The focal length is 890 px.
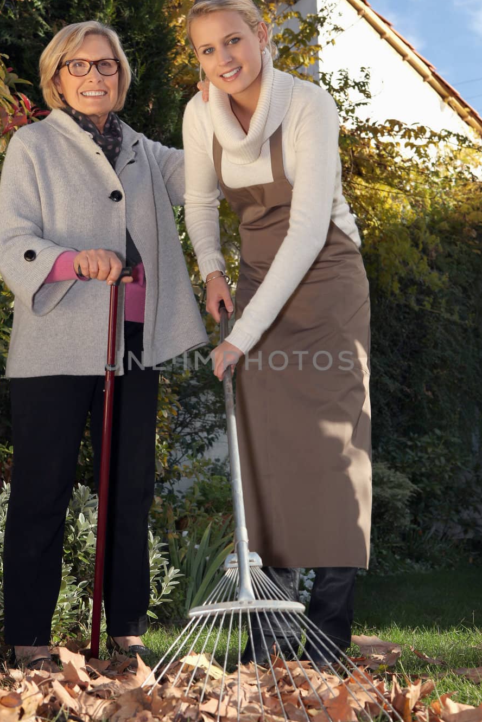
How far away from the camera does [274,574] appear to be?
7.95ft

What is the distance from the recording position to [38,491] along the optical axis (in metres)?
2.44

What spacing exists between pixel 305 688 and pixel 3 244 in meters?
1.39

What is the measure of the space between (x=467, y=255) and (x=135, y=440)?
6594 mm

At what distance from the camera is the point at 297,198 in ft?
7.68

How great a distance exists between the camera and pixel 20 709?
6.16ft

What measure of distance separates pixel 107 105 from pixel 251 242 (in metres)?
0.59

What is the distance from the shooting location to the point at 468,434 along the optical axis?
333 inches

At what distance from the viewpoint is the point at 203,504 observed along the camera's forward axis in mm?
5000

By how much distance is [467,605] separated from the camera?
5.06 meters

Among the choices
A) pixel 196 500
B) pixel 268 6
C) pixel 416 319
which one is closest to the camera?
pixel 196 500

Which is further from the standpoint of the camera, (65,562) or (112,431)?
(65,562)

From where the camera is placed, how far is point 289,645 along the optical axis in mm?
2329

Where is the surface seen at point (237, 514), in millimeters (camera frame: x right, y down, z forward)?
(-8, 360, 2082)

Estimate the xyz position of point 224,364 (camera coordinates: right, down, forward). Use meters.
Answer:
(-0.04, 0.01, 2.27)

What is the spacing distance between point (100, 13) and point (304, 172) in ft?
10.5

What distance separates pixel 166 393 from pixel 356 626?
1.50 meters

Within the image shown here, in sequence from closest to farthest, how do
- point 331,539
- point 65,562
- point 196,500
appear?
point 331,539 → point 65,562 → point 196,500

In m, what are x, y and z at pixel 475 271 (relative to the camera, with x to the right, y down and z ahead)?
(2.29, -0.88, 8.73)

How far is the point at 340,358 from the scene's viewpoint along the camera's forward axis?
7.95ft

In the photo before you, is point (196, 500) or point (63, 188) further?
point (196, 500)

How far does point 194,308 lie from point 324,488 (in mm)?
697

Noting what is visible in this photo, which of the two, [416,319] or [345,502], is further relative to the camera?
[416,319]
